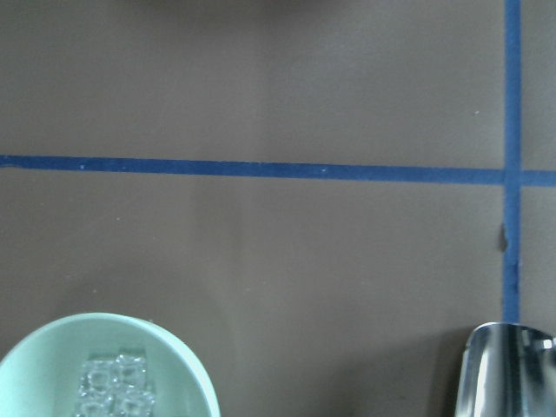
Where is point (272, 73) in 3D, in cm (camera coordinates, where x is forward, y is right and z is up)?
(29.0, -0.5, 9.6)

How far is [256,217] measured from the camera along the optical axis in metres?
0.279

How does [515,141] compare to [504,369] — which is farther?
[515,141]

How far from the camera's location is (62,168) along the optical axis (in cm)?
29.3

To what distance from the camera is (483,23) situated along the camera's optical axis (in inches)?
11.12

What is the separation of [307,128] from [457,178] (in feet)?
0.351

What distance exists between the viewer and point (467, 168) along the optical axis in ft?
0.892

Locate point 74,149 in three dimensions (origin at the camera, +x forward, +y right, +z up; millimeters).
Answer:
(294, -150, 42)

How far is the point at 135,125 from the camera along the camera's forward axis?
0.293 m

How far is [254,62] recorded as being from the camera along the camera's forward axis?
0.291 metres

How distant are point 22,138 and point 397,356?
0.309 m

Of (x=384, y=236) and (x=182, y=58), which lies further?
(x=182, y=58)

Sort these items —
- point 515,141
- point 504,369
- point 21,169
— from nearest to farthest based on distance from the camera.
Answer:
point 504,369, point 515,141, point 21,169

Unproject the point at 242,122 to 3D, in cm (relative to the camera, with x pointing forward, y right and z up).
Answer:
(28.7, -2.6, 6.0)

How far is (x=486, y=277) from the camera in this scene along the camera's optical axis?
0.862ft

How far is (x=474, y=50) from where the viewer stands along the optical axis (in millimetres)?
281

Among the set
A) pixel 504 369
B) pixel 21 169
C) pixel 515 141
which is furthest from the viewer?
pixel 21 169

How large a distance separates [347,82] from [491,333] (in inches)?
7.55

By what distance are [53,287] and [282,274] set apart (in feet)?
0.534

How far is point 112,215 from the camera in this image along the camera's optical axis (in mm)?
286

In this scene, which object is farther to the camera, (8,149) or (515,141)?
(8,149)

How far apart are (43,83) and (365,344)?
0.300 metres

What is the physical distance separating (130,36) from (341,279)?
23.6 cm
